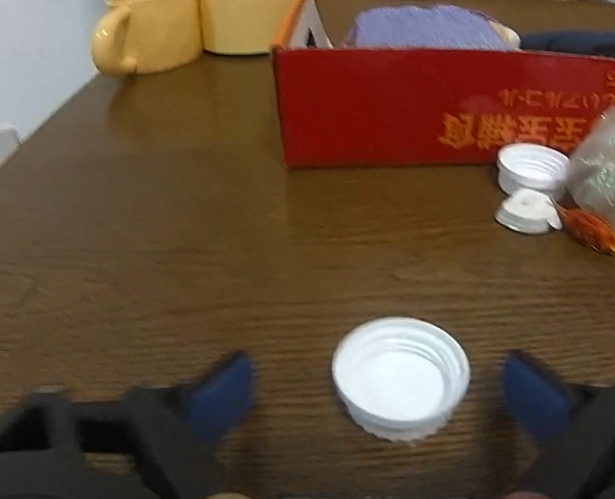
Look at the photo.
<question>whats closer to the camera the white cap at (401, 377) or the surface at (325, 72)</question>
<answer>white cap at (401, 377)</answer>
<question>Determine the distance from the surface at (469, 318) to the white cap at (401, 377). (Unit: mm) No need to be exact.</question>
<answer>48</answer>
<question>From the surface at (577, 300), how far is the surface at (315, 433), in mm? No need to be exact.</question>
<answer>117</answer>
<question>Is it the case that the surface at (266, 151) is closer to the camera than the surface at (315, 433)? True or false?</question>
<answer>False</answer>
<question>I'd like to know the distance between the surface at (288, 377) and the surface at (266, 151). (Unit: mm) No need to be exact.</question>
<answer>172</answer>
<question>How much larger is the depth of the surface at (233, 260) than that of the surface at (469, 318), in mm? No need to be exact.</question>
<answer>40</answer>
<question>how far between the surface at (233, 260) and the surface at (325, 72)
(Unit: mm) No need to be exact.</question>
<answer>103</answer>
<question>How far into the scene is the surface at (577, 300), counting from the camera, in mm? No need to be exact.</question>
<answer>186</answer>
